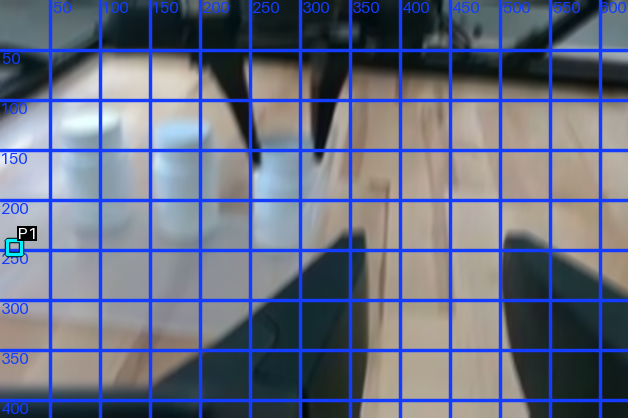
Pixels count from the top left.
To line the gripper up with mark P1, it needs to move 199 millimeters left.
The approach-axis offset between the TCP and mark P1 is 181 millimeters.
